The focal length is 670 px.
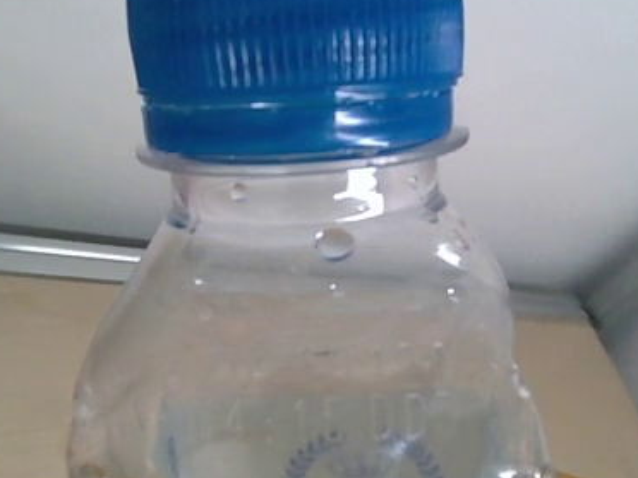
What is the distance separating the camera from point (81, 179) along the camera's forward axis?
0.62 m

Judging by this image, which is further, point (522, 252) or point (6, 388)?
point (522, 252)

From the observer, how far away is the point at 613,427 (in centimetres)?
75.7

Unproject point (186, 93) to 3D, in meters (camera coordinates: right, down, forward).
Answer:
(-0.013, -0.015, 0.069)

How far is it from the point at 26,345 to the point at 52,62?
220mm

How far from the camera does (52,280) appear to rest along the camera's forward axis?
560 millimetres

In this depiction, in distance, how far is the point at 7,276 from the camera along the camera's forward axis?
1.782 ft

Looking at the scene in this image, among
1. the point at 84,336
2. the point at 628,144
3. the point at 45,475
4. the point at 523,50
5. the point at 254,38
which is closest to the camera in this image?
the point at 254,38

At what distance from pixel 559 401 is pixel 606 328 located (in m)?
0.23

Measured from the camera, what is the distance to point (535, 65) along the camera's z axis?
629mm

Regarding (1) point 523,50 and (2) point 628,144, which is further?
(2) point 628,144

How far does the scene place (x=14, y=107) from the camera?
0.55 m

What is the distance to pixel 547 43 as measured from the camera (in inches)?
24.06

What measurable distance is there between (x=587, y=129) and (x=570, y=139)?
20mm

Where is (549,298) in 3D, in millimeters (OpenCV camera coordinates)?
(304, 79, 874)

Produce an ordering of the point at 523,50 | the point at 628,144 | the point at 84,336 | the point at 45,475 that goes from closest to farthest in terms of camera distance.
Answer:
1. the point at 45,475
2. the point at 84,336
3. the point at 523,50
4. the point at 628,144

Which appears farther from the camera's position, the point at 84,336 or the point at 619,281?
the point at 619,281

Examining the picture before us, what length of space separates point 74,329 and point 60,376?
4.4cm

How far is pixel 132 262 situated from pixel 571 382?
0.52m

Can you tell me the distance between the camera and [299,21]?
6.4cm

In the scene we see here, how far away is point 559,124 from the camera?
27.58 inches

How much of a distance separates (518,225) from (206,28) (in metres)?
0.80

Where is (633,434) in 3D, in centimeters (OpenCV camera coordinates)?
(36.7, 22.8, 76.5)
